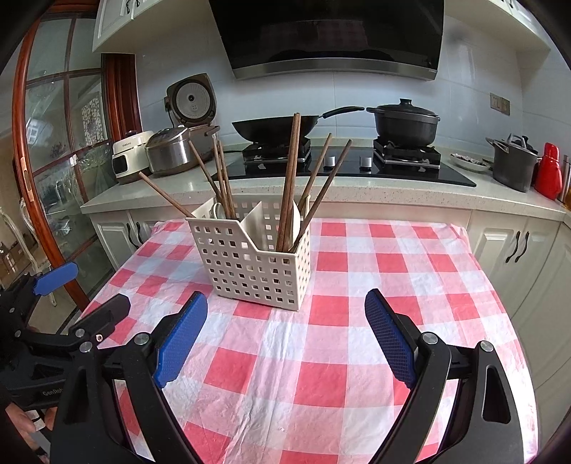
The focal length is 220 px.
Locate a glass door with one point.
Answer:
(54, 143)

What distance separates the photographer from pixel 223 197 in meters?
0.316

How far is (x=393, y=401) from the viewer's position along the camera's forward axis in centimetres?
17.2

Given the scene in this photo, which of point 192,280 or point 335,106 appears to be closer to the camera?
point 192,280

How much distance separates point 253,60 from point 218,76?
0.873ft

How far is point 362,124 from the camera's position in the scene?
35.44 inches

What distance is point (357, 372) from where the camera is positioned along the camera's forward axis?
215 mm

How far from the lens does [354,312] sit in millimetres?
295

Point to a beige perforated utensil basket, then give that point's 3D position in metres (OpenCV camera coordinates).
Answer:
(255, 266), at (-0.040, 0.038, 0.277)

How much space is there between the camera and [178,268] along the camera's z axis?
1.368ft

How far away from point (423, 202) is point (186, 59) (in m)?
1.288

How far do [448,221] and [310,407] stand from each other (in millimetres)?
541

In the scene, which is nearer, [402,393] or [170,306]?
[402,393]

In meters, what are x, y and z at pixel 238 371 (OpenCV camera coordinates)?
(-0.060, 0.167, 0.230)

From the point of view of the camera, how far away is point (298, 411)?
0.596 feet

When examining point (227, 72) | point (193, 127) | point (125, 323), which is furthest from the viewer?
point (227, 72)

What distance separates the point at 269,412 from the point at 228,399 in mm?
51

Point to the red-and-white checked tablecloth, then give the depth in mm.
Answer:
[339,357], 237 mm

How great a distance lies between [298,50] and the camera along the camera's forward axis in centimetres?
65.2

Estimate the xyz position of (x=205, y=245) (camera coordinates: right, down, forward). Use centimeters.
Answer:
(-11.0, 1.2, 28.5)
